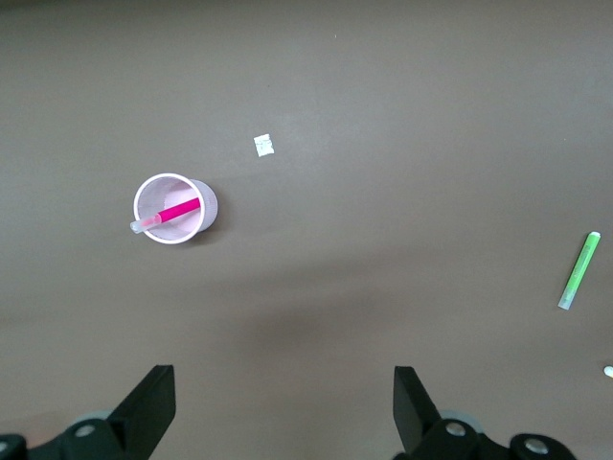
the pink marker forward separation from the fingertips along the gripper's axis: 0.31 m
the small white scrap at (262, 141) fingertip range: 0.44 m
L/R offset from the jaws to the pink marker: left: 0.20 m
